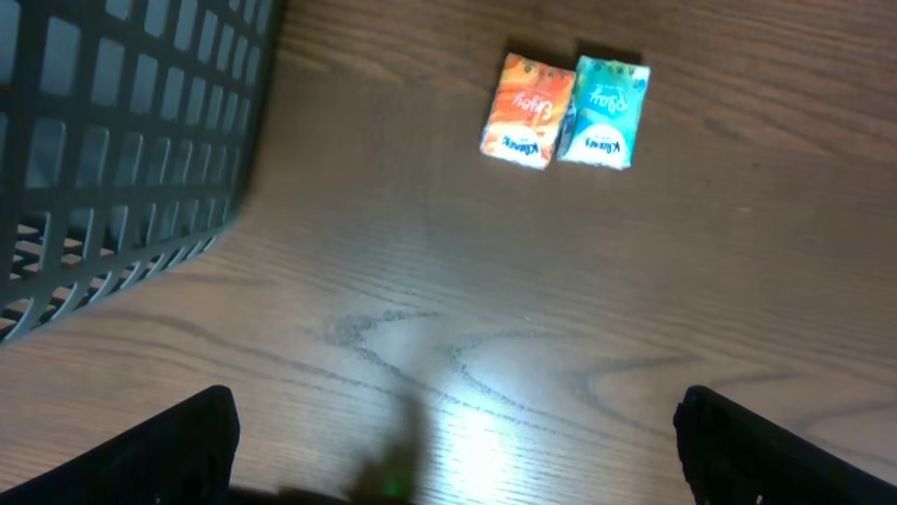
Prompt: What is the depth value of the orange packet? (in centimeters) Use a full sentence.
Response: In this image, the depth of the orange packet is roughly 33.0 cm.

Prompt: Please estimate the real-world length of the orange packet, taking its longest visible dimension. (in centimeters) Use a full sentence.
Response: The object referred to as the orange packet is roughly 7.2 cm long.

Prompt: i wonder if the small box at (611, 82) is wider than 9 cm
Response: No

